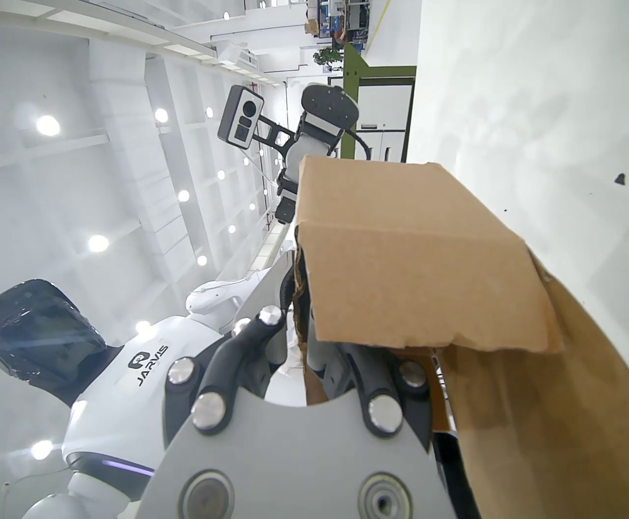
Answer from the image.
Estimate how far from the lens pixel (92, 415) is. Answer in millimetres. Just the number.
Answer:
311
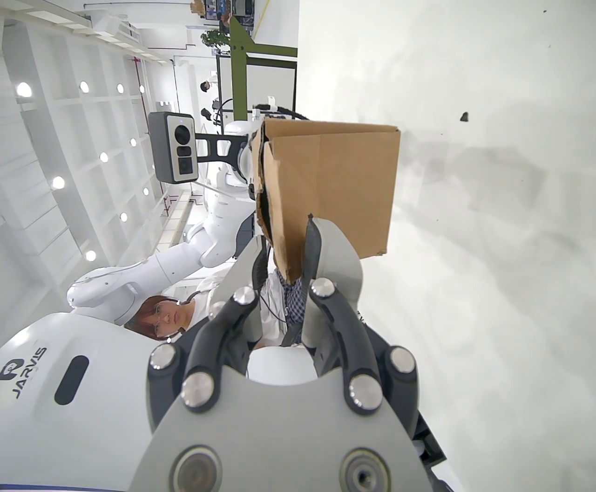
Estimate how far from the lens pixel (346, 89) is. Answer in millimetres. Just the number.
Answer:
341
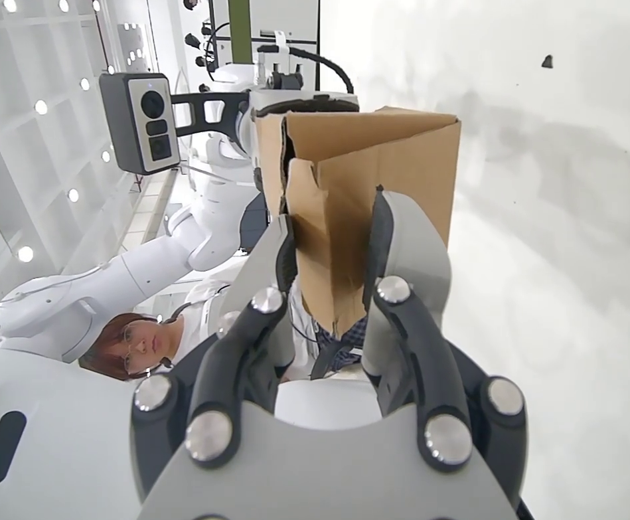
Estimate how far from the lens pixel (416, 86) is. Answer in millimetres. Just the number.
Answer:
285
